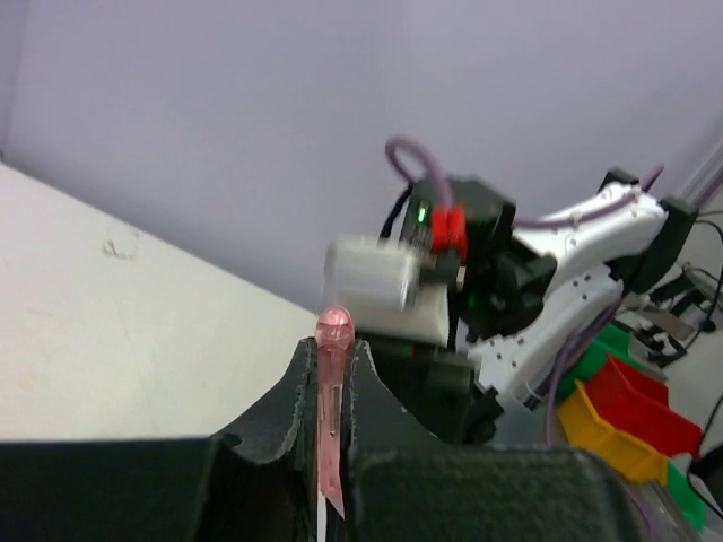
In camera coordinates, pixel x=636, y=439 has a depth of 74.8 cm.
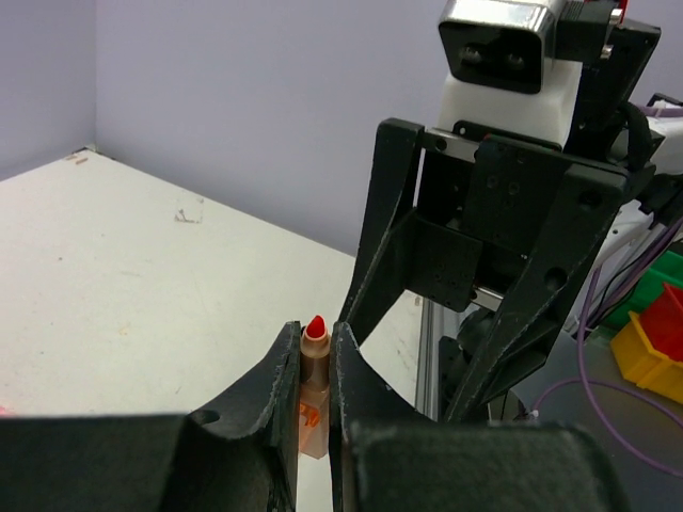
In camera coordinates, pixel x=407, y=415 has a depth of 7.2 cm.
